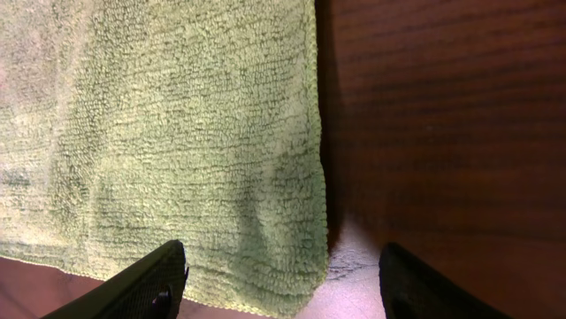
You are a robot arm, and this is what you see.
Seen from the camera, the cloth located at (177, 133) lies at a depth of 0.129 m.
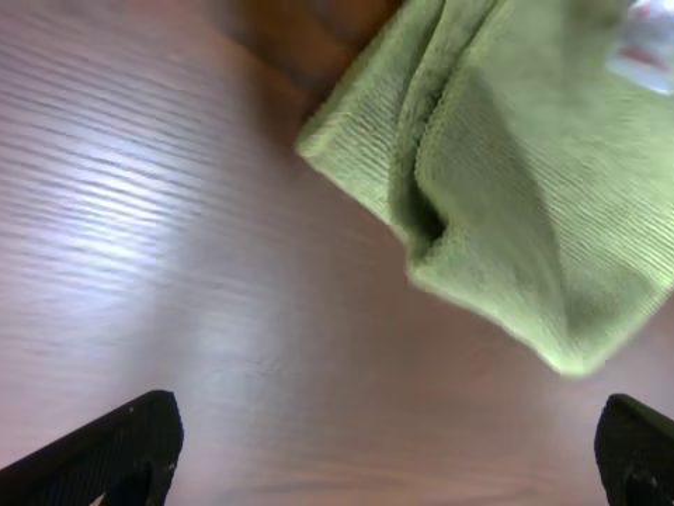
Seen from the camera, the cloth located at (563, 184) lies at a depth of 0.157 m.
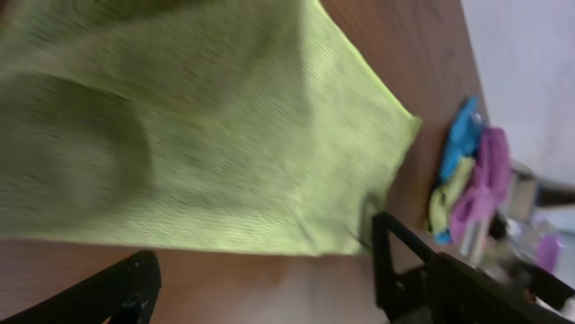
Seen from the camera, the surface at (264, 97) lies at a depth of 0.180 m.
